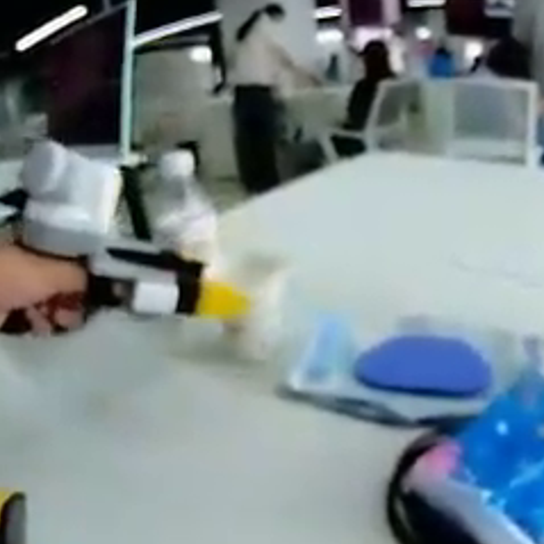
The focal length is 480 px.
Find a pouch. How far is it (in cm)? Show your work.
Position in the image: (417, 369)
Edge pixels: (357, 357), (491, 370)
Size in pixels = sqrt((491 - 357)^2 + (370 - 357)^2) = 135 px
Real size: about 11.1 cm
Distance = focal length * real size / size in pixels = 480 * 11.1 / 135 = 39.5 cm
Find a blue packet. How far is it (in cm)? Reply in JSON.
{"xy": [538, 454], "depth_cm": 24.1}
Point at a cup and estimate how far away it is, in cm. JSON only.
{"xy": [267, 310], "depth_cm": 42.9}
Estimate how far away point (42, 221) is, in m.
0.292
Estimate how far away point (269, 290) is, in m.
0.422
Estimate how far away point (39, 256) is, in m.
0.303
